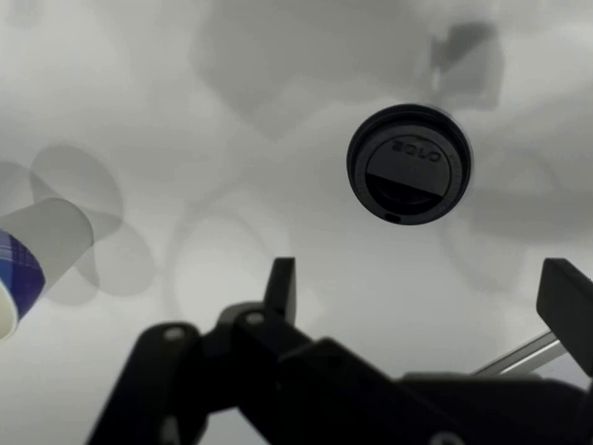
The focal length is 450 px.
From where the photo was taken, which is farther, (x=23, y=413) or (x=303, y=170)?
(x=23, y=413)

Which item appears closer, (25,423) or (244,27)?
(244,27)

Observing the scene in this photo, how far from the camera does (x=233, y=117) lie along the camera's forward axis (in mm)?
303

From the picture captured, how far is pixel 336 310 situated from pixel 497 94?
0.194m

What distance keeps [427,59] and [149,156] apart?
198 mm

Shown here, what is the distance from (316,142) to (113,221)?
17.3 cm

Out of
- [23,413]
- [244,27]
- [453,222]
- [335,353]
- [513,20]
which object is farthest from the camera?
[23,413]

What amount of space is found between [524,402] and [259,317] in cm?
6.3

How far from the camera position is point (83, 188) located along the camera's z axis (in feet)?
1.158

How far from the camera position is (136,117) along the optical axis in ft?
1.044

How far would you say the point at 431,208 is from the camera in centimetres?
29.0

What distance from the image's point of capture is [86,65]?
31.0cm

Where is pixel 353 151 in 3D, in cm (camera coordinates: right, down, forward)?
(3.7, -4.7, 29.3)

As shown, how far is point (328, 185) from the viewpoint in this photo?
310 millimetres

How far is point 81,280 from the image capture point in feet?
1.304

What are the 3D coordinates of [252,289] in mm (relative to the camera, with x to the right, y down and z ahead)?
(-35, 53, 363)

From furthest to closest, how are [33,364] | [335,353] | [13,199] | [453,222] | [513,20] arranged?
[33,364], [13,199], [453,222], [513,20], [335,353]

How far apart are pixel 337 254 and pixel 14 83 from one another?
252mm

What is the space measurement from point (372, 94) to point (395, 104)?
0.050 feet

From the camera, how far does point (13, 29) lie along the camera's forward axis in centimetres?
31.1

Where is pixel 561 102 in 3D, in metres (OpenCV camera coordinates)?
(0.155, -0.071, 0.255)

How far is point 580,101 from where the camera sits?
25.3cm

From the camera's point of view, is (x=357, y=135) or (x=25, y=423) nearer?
(x=357, y=135)
